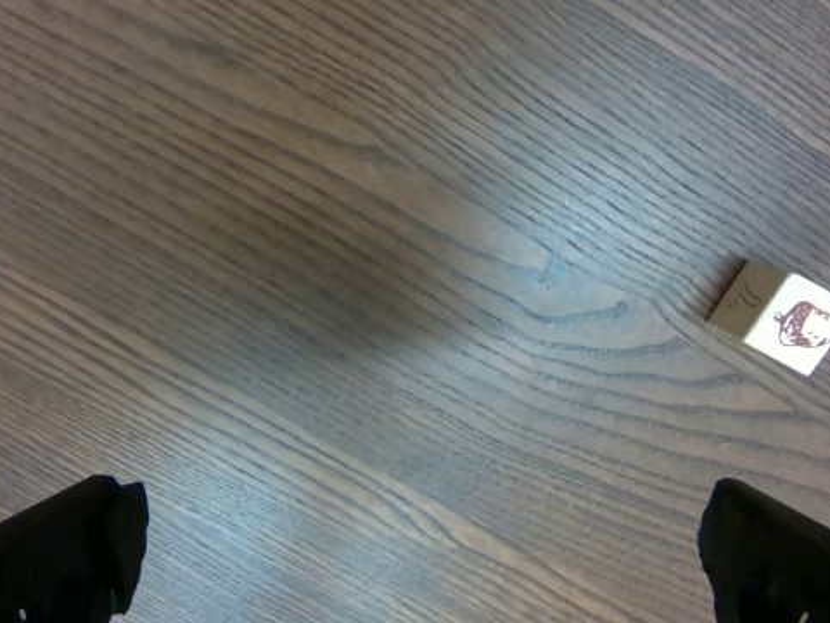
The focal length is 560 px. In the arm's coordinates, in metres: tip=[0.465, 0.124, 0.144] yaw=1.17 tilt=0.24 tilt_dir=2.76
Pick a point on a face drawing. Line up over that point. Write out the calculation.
Face drawing: pixel (808, 326)
Where the gripper would land: (401, 318)
Offset right in the image ≈ 0.151 m
Offset up in the image ≈ 0.006 m
Image right, in the arm's axes = (cos(yaw), sin(yaw)) = (cos(1.17), sin(1.17)) = (0.390, 0.921)
Image up, in the arm's axes = (-sin(yaw), cos(yaw)) = (-0.921, 0.390)
Move = offset right × image right + offset up × image up = 0.151 × (0.390, 0.921) + 0.006 × (-0.921, 0.390) = (0.053, 0.141) m
New position = tip + move = (0.465, 0.124) + (0.053, 0.141) = (0.518, 0.265) m
Distance to move = √(0.053² + 0.141²) = 0.151 m
Lined up before the move (within 0.02 m)? 0.151 ≥ 0.02, so no
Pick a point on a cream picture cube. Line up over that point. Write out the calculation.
Cream picture cube: pixel (777, 312)
Where the gripper would land: (401, 318)
Offset right in the image ≈ 0.139 m
Offset up in the image ≈ 0.011 m
Image right, in the arm's axes = (cos(yaw), sin(yaw)) = (cos(1.17), sin(1.17)) = (0.390, 0.921)
Image up, in the arm's axes = (-sin(yaw), cos(yaw)) = (-0.921, 0.390)
Move = offset right × image right + offset up × image up = 0.139 × (0.390, 0.921) + 0.011 × (-0.921, 0.390) = (0.044, 0.132) m
New position = tip + move = (0.465, 0.124) + (0.044, 0.132) = (0.509, 0.256) m
Distance to move = √(0.044² + 0.132²) = 0.139 m
Lined up before the move (within 0.02 m)? 0.139 ≥ 0.02, so no
